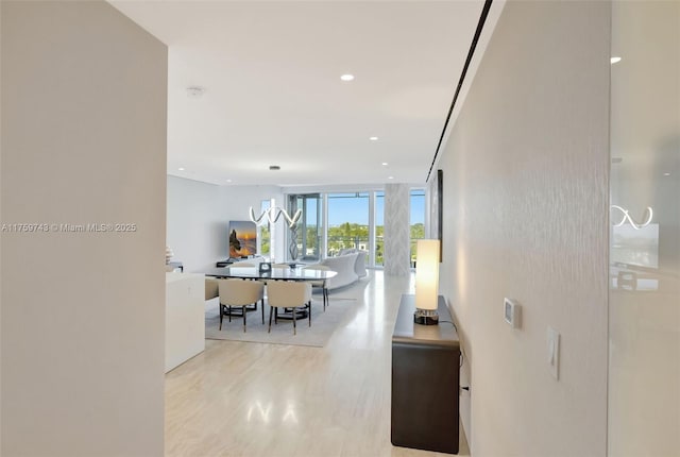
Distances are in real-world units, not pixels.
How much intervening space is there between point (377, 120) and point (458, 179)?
3.41ft

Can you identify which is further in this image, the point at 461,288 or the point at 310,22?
the point at 461,288

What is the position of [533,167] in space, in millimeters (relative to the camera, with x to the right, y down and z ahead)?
(643, -203, 1242)

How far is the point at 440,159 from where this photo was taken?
5.48 meters

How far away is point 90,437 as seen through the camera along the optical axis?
5.48 feet

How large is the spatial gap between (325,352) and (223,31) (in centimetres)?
359

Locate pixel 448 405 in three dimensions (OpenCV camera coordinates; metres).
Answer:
(0.73, 1.19, 2.51)

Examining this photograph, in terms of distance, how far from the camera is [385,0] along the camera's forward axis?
1.71m

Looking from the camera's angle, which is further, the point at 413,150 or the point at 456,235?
the point at 413,150

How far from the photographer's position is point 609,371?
78cm

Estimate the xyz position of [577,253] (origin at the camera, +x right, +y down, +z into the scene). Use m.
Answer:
(0.60, 0.06, 0.94)

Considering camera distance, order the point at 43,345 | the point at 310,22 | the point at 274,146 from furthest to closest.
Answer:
the point at 274,146 → the point at 310,22 → the point at 43,345

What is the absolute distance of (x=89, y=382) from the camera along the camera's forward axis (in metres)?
1.67

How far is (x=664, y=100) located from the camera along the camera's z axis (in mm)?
617

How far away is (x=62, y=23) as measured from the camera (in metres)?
1.53

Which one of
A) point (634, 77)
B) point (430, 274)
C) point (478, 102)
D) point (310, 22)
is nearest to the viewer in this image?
point (634, 77)

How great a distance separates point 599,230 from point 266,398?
10.2ft

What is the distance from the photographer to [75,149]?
160 centimetres

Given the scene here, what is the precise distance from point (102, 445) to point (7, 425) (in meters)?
0.50

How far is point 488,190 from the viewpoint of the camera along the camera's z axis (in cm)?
198

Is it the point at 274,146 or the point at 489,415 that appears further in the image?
the point at 274,146

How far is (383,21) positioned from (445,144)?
2.85 m

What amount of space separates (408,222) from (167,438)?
365 inches
